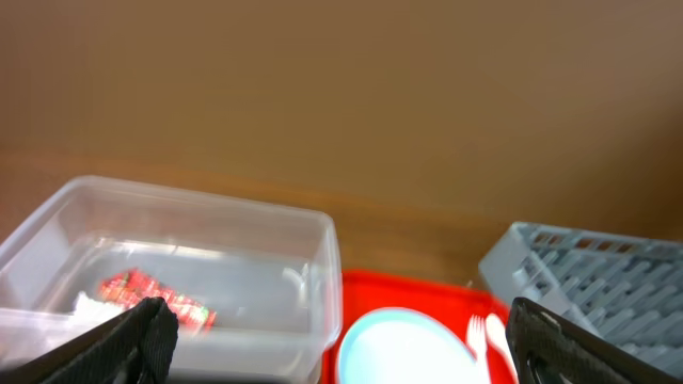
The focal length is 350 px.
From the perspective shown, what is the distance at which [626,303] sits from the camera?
60.1 cm

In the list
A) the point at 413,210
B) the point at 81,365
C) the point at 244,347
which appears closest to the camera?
the point at 81,365

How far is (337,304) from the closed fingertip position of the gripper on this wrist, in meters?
0.266

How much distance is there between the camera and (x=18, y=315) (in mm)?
272

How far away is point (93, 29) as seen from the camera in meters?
0.480

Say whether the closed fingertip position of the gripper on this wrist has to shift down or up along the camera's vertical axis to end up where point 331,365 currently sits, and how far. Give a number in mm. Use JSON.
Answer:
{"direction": "down", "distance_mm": 163}

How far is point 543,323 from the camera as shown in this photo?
3.09 inches

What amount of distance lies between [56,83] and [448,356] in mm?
685

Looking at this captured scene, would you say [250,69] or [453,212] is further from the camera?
[453,212]

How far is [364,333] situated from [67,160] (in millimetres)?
558

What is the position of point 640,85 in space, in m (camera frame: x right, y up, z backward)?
(0.530, 0.191, -0.609)

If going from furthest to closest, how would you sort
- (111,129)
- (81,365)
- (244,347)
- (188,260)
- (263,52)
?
(111,129) > (263,52) > (188,260) > (244,347) > (81,365)

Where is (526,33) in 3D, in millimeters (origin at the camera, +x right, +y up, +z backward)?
(289, 250, -538)

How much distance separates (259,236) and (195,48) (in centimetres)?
29.4

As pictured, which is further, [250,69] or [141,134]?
[141,134]

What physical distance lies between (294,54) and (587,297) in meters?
0.634

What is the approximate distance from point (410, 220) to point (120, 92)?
1.789ft

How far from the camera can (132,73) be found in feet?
1.702

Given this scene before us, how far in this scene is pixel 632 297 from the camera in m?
0.608

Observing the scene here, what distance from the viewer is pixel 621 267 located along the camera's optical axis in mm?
641

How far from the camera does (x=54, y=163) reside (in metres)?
0.560

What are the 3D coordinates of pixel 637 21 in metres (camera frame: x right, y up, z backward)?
(0.468, 0.271, -0.544)

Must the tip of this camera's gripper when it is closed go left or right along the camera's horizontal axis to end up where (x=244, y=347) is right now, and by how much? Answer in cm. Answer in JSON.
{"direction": "left", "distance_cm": 8.7}

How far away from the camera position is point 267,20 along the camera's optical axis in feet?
1.622

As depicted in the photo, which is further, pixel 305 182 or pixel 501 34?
pixel 305 182

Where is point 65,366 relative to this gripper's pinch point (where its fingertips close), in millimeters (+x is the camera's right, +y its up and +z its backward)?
(-47, 3, 35)

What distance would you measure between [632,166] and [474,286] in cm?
45.8
